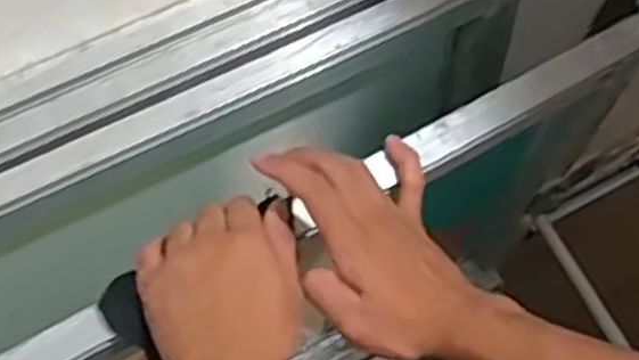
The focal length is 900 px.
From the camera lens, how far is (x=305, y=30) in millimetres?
663

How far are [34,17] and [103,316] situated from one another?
21.2 cm

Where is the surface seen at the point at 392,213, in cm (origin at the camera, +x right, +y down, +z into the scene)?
(4.6, 2.2, 57.2)

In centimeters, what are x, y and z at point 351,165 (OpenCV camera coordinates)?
(2.0, -0.8, 58.0)

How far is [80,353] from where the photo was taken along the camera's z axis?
1.758 feet

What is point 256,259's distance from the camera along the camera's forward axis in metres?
0.54

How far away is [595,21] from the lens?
1.04 meters

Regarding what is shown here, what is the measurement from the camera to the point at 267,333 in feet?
1.67

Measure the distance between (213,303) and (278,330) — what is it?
0.134 feet

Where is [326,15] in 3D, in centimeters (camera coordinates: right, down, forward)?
(0.4, -11.9, 66.8)

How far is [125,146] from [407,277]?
227mm

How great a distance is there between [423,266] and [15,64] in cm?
31.8

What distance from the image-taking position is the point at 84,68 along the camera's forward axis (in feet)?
2.13

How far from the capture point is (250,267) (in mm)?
533

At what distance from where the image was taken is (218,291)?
0.52 m

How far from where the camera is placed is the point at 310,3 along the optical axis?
669 mm
